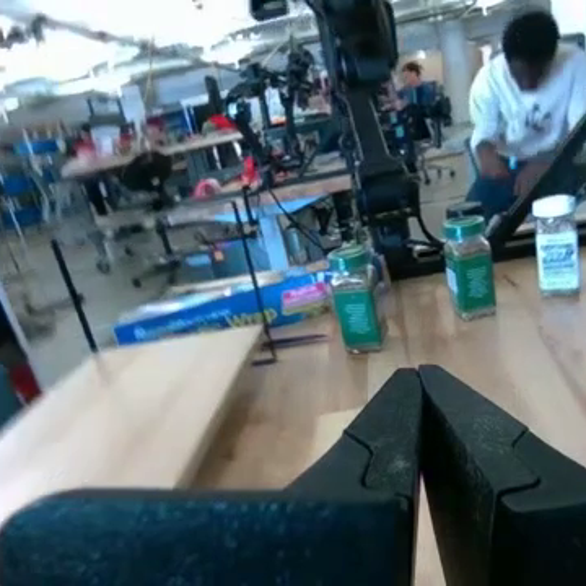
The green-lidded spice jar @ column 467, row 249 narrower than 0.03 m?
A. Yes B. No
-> B
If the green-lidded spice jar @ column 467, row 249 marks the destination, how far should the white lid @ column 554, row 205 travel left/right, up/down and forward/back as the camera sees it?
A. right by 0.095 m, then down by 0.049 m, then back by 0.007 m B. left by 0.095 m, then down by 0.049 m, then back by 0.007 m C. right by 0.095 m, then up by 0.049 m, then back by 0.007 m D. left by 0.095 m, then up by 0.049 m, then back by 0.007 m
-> B
